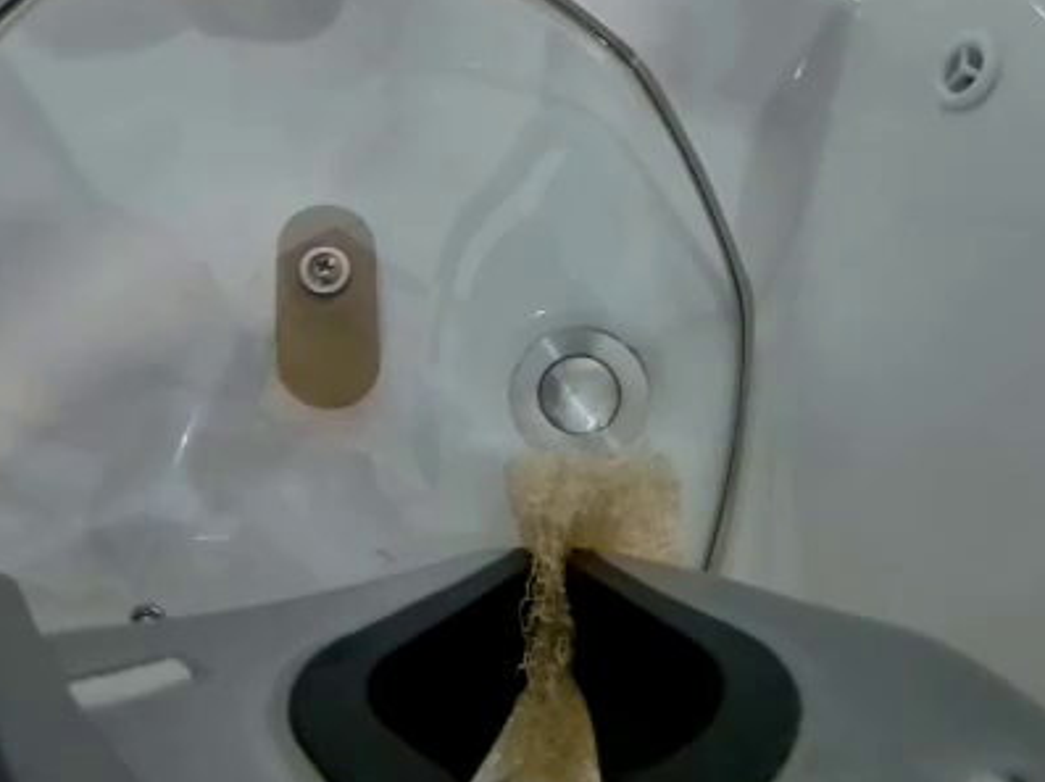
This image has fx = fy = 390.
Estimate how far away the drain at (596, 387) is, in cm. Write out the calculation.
Actual span ≈ 5.7 cm
Endpoints: (511, 387), (646, 387)
Span in the image = 646 - 511 = 135 px
Depth = focal length · actual span / span in the image = 390 · 5.7 / 135 = 16.5 cm
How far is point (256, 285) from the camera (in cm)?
16.1
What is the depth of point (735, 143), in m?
0.19
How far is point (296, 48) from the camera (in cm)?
17.9
